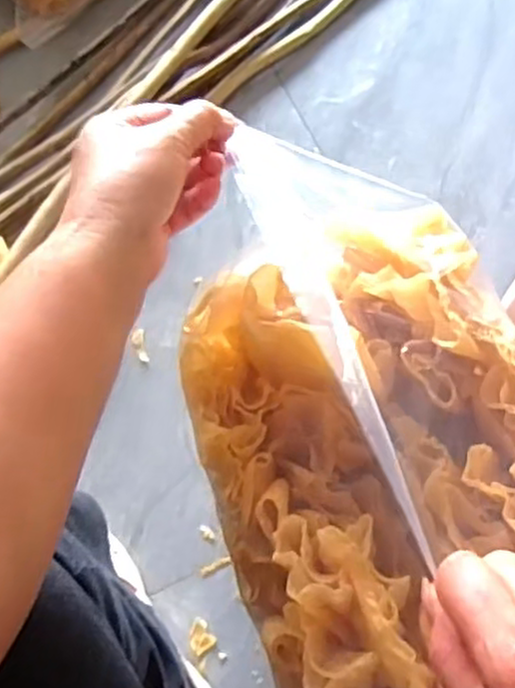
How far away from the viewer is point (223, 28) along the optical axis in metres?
0.95

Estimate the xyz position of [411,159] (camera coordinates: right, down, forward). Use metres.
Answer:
(0.197, -0.233, 0.894)

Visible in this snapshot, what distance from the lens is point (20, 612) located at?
1.036 ft

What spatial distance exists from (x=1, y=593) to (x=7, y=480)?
0.04 metres

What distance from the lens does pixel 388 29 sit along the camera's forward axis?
0.96 metres

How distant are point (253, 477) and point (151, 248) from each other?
0.13 meters

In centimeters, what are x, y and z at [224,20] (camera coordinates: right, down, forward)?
(-4.0, -42.9, 96.2)

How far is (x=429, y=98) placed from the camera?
0.92m

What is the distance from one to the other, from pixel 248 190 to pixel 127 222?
3.11 inches

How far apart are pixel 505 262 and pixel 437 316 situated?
1.724 feet

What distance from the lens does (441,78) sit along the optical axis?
926 mm

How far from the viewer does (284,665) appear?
35.2 cm

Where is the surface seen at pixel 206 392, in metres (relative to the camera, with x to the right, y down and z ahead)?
(-0.027, 0.027, 0.416)

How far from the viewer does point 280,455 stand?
41.8 cm

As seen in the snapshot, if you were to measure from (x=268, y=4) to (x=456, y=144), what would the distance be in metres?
0.33

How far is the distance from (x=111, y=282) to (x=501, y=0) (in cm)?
85.6

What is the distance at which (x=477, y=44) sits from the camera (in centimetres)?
93.3

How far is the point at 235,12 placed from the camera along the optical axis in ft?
3.17
